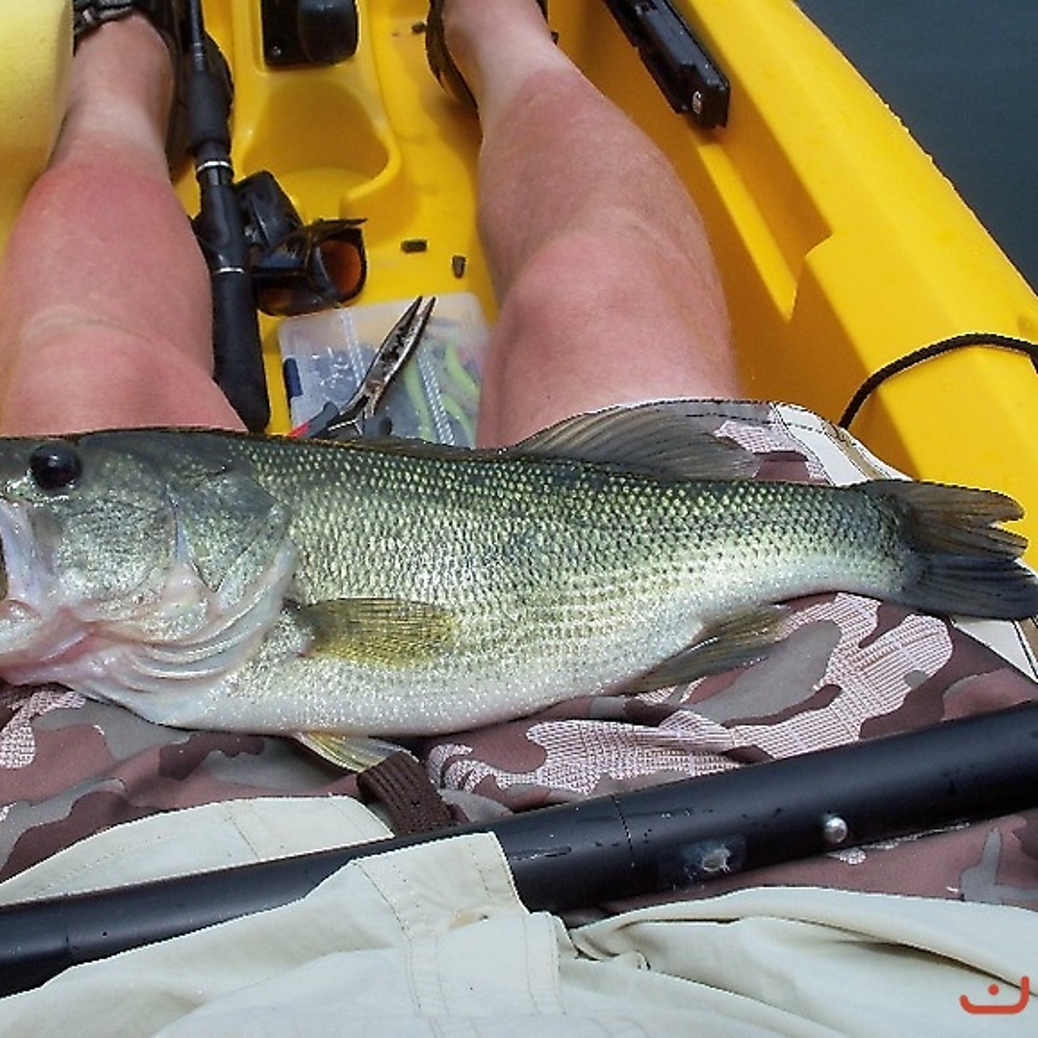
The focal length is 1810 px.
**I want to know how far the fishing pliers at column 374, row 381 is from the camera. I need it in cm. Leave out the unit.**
93.1

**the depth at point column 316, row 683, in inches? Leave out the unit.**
25.0

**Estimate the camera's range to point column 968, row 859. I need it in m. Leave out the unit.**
0.541

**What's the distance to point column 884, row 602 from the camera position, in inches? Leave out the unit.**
25.2

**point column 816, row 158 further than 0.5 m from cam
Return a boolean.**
True

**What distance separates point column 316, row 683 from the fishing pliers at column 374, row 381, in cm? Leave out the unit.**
32.3

